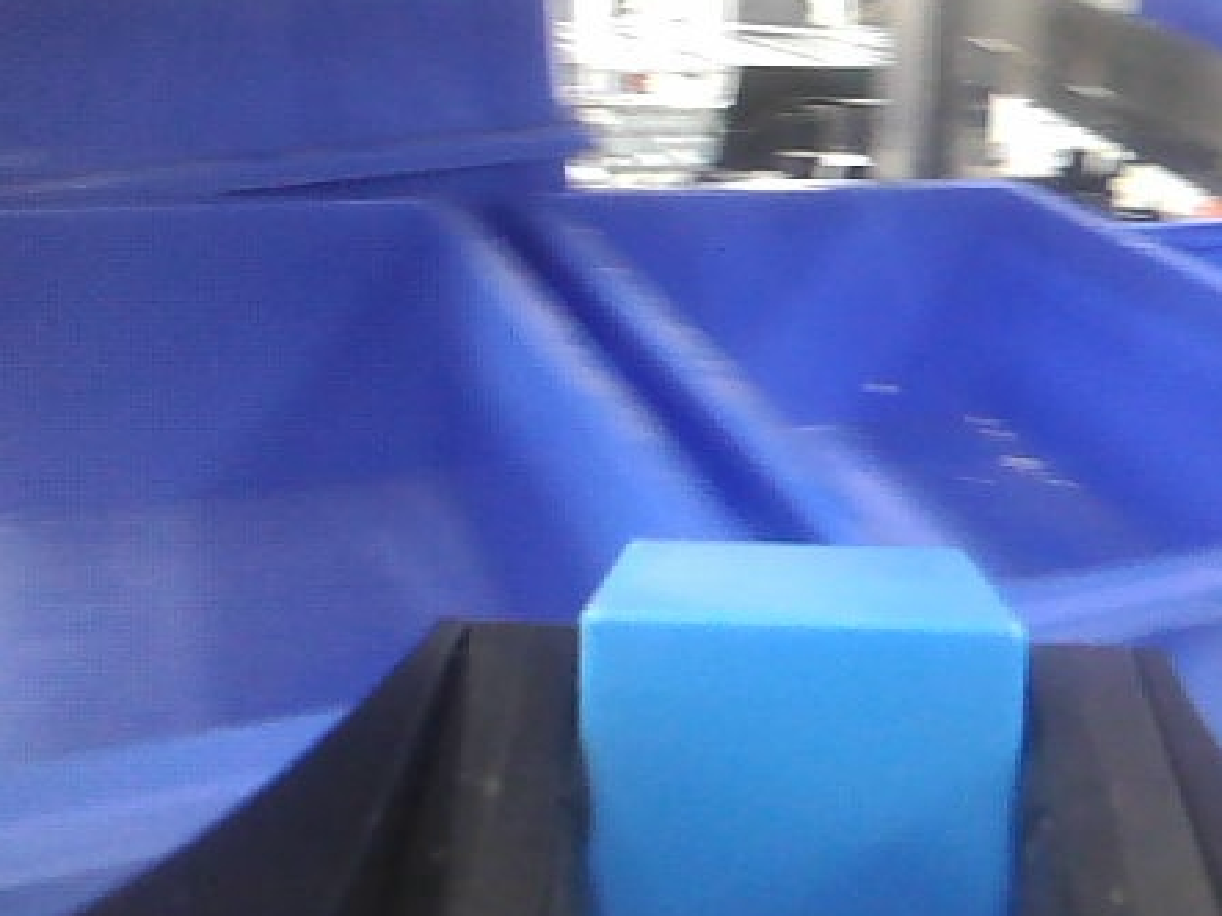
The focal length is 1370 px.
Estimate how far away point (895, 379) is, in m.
0.869
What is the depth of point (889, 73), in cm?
104.7
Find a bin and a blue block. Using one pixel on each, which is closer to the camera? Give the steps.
Bin: at (1173, 464), depth ≈ 73.8 cm
Blue block: at (806, 707), depth ≈ 10.2 cm
Depths: 10.2 < 73.8
Answer: blue block
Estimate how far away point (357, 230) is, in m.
0.683
